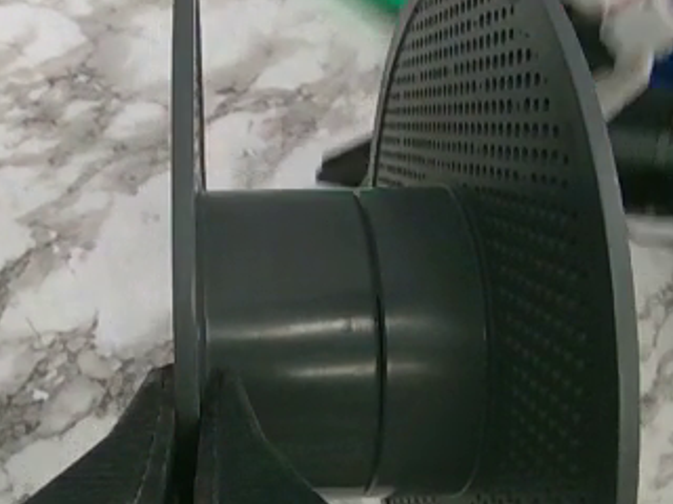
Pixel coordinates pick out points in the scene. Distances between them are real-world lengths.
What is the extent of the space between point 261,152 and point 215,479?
0.474 m

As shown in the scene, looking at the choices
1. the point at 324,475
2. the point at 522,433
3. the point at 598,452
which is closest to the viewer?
the point at 598,452

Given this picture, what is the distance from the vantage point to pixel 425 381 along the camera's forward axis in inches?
7.07

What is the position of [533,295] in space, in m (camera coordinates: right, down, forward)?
(0.038, 0.009, 0.165)

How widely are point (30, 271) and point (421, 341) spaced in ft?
1.114

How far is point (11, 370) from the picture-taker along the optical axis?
435 millimetres

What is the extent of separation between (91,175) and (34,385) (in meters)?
0.135

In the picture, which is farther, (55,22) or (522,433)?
(55,22)

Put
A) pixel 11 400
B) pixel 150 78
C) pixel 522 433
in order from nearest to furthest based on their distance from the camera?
pixel 522 433, pixel 11 400, pixel 150 78

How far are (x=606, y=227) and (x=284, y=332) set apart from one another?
0.215 ft

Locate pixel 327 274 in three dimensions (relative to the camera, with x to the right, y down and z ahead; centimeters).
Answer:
(-0.2, 0.5, 17.8)

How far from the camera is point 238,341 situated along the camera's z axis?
0.168 meters

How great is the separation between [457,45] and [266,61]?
15.59 inches

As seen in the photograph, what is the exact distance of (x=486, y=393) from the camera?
181 millimetres

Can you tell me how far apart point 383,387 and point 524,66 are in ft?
0.237

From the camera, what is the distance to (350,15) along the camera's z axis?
62.8 cm

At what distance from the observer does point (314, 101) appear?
0.586 m

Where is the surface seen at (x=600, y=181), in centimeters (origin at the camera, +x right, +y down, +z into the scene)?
(4.4, -1.2, 14.6)

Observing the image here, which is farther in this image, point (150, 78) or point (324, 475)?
point (150, 78)

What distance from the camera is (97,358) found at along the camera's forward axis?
18.03 inches

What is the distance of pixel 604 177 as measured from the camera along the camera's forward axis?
14.7cm

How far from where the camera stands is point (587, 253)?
0.148m

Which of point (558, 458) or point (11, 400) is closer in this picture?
point (558, 458)
